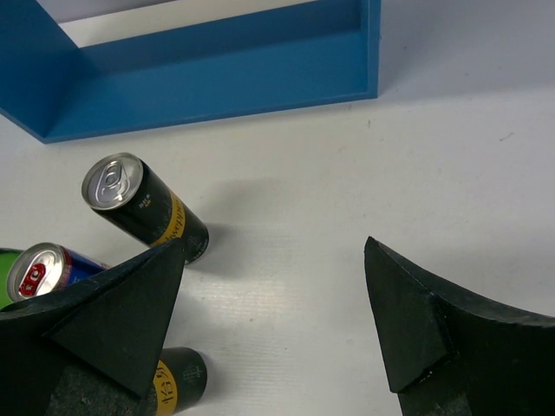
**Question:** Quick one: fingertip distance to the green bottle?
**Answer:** approximately 0.266 meters

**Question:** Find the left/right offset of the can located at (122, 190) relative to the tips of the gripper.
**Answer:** left: 0.122 meters

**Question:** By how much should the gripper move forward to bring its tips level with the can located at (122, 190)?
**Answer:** approximately 0.097 meters

